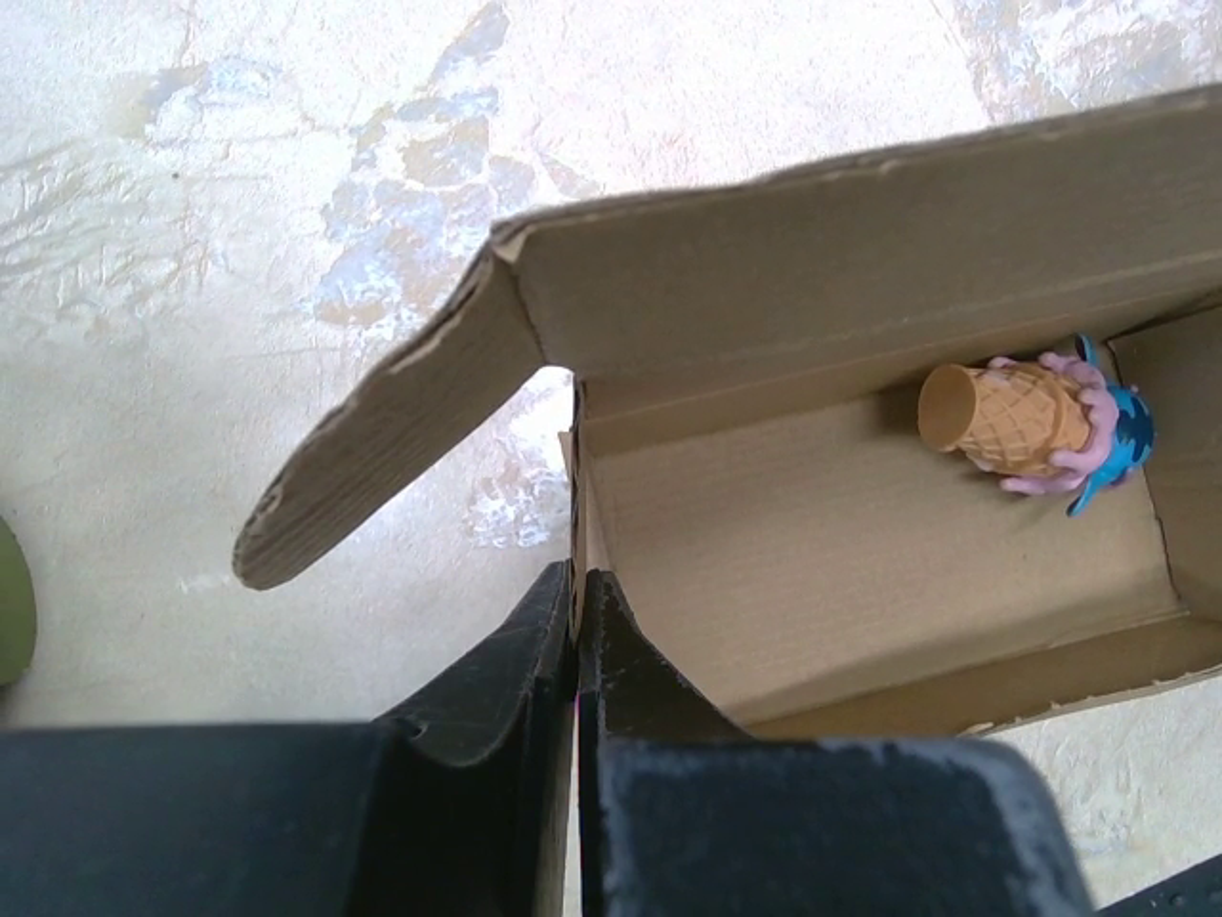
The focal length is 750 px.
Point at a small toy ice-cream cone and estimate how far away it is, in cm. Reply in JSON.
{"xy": [1016, 411], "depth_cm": 19.7}
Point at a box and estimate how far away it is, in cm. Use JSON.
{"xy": [833, 574], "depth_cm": 22.8}
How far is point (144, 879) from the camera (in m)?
0.030
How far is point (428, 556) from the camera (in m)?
0.226
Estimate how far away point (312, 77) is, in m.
0.233
